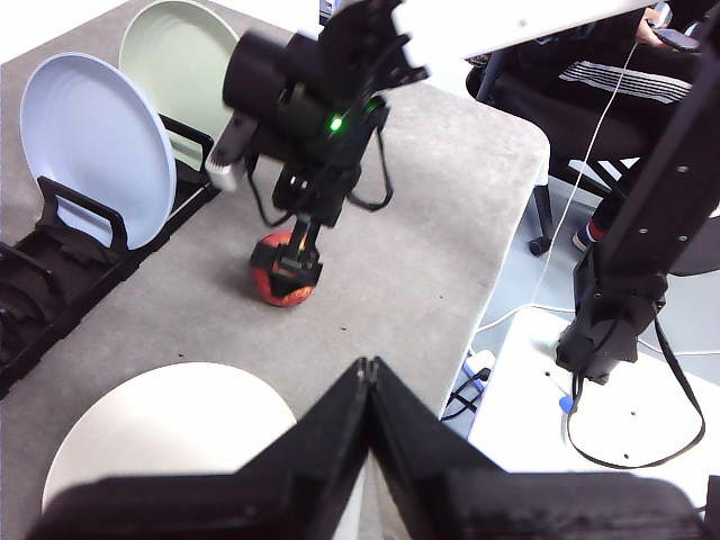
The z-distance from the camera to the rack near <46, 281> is 47.3 cm.
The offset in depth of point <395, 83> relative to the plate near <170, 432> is -10.9 cm.
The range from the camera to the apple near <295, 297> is 53.3 cm.
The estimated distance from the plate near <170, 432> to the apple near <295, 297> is 17.1 cm.
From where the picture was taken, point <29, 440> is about 44.0 cm away.
